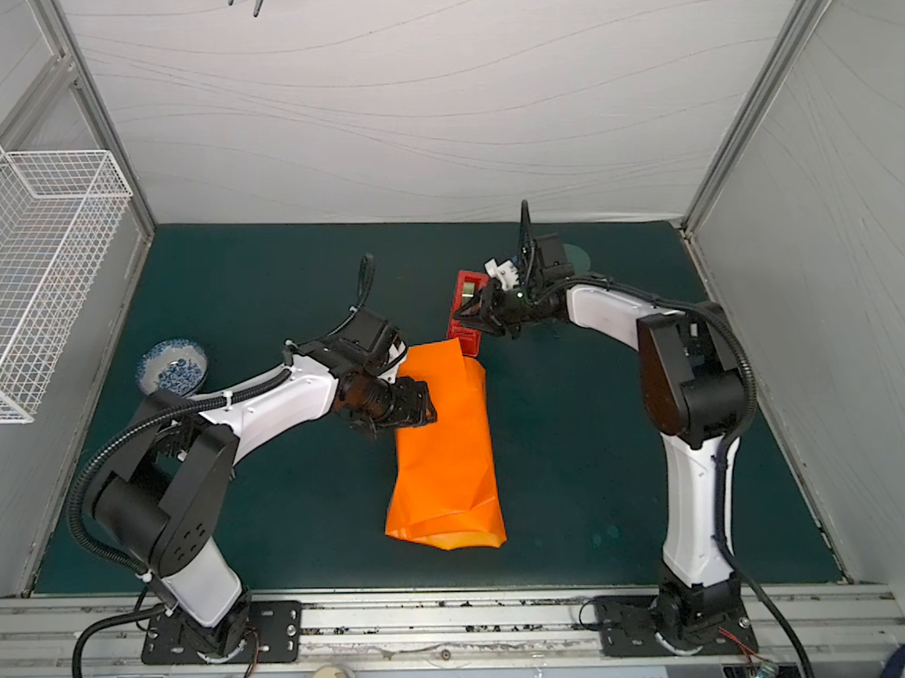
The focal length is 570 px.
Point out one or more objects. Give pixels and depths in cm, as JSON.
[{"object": "blue white ceramic spoon", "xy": [169, 364], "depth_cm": 99.5}]
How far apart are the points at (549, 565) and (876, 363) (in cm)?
53.8
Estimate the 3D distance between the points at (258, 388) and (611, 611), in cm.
58.0
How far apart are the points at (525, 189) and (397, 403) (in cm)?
61.3
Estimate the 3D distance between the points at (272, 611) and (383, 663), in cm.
15.9
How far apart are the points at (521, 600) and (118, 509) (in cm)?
56.9
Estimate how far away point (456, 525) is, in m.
0.78
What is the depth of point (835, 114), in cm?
88.1
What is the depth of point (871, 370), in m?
0.80
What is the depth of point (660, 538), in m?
0.83
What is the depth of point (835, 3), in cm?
88.7
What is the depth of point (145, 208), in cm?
121.9
